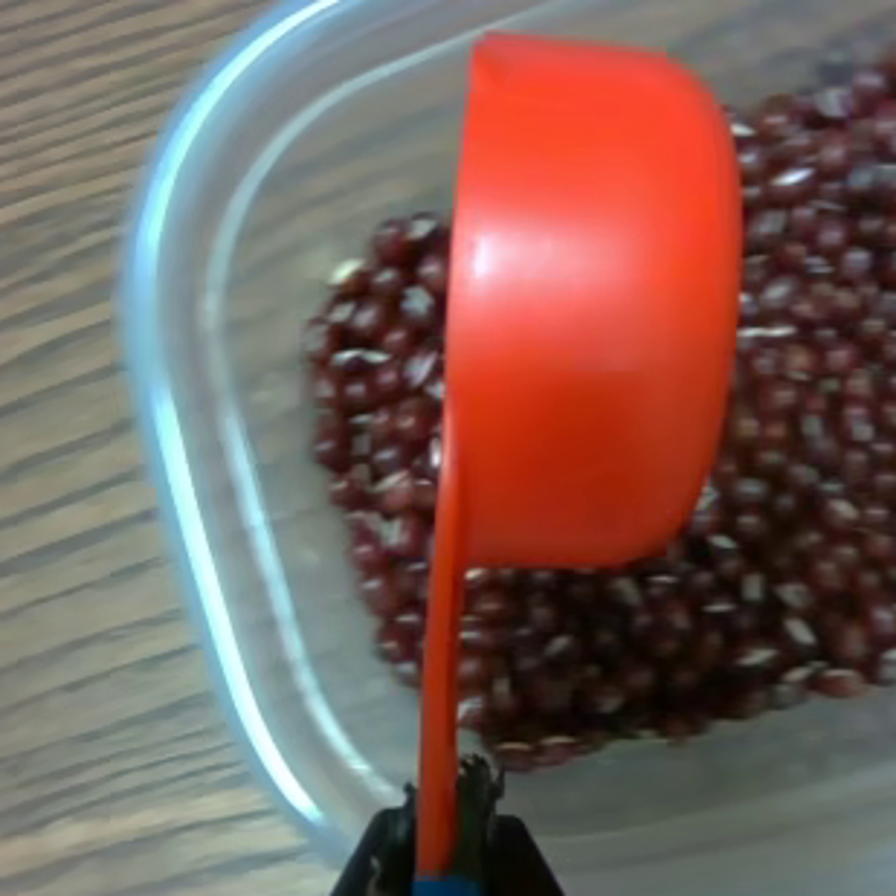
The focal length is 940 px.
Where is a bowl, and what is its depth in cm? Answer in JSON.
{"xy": [833, 807], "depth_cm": 16.9}
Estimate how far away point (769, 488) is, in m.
0.15
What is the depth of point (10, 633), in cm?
18.4
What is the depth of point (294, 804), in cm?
17.7
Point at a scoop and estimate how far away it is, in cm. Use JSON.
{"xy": [592, 242], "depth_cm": 9.1}
